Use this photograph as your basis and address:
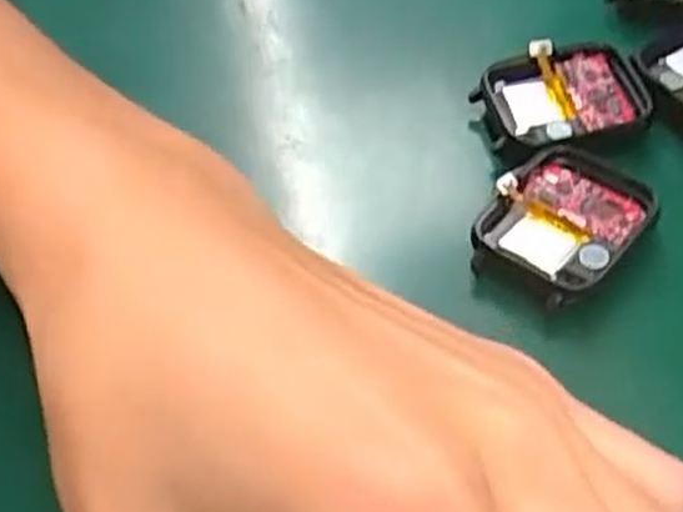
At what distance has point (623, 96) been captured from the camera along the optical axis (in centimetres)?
27.1

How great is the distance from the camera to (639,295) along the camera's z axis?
0.750ft

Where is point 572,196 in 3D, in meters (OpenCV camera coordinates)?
(0.061, -0.015, 0.248)

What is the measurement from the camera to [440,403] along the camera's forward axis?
0.462ft

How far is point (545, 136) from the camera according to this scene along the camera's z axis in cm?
26.2

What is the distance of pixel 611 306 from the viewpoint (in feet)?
0.745

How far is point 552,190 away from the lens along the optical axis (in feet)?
0.820

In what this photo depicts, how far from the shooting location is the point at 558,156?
0.256 m

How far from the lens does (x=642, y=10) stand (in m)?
0.299

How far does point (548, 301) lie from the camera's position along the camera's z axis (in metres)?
0.229
